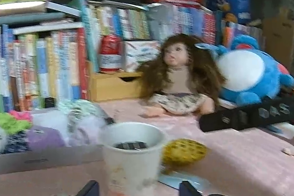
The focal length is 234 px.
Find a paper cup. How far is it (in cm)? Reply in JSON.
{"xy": [133, 163], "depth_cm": 24.2}
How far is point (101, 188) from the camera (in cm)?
31.1
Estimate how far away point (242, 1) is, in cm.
74.3
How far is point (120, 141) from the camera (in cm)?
28.9
